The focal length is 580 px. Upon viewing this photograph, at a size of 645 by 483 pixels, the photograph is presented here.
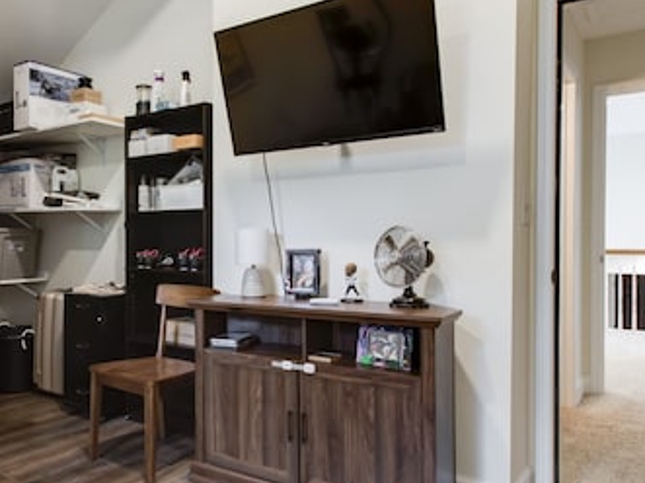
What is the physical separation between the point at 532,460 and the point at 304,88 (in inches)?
72.8

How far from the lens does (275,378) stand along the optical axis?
93.5 inches

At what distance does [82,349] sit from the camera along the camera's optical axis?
11.1ft

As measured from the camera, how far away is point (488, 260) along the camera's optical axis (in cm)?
239

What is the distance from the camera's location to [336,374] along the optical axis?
2.25m

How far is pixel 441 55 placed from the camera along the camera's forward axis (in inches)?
97.8

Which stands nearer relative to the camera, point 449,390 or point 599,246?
point 449,390

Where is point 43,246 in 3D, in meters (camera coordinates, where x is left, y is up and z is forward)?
(2.16, -0.04, 4.17)

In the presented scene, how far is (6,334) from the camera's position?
375cm

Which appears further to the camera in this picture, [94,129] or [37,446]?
[94,129]

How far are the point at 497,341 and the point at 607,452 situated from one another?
4.34 ft

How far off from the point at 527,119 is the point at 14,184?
123 inches

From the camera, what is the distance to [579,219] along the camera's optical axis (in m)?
4.19

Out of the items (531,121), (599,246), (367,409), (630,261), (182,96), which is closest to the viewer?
(367,409)

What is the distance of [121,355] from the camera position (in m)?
3.36

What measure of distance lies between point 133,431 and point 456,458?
1.73 m

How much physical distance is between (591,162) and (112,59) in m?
3.40

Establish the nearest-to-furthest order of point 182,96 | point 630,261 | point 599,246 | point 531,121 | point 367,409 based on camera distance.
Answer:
point 367,409 → point 531,121 → point 182,96 → point 599,246 → point 630,261

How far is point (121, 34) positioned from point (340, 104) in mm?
2229

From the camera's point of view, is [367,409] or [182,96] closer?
[367,409]

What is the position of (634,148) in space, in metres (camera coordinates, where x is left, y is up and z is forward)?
(-4.14, 1.26, 8.81)

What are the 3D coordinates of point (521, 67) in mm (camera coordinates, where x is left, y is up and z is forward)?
(-754, 685, 2453)

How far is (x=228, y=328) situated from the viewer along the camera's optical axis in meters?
2.78
